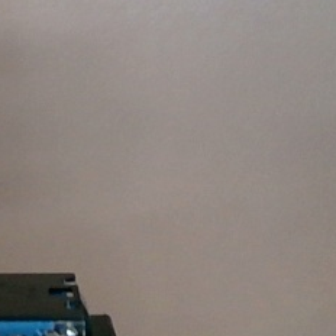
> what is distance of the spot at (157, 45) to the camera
40.7 centimetres
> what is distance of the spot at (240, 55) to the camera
42.1 centimetres
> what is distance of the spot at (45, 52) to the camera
39.3 centimetres
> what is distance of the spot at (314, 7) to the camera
42.2 centimetres
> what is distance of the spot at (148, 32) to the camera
40.3 centimetres
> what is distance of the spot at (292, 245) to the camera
47.3 centimetres
